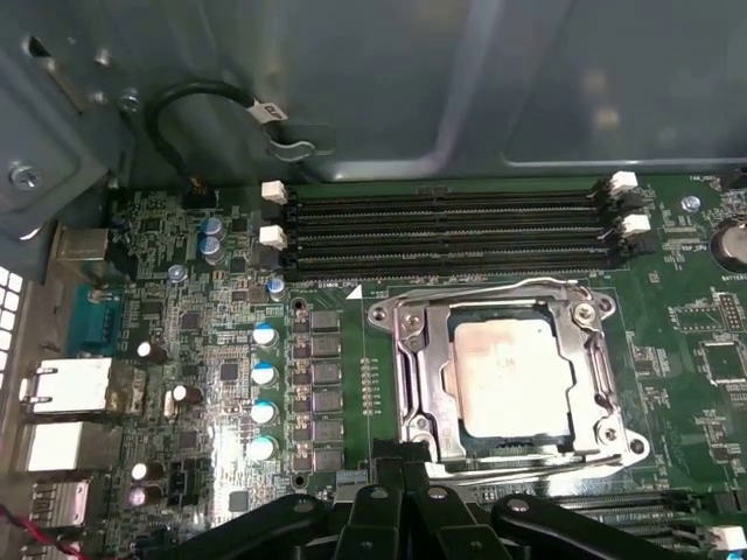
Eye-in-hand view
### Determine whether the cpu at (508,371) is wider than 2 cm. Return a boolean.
True

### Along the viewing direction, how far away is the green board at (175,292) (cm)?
19.1

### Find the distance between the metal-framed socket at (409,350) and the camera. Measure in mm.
181

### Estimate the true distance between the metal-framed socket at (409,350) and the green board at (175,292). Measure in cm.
9.9

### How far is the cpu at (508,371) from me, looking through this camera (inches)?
6.9

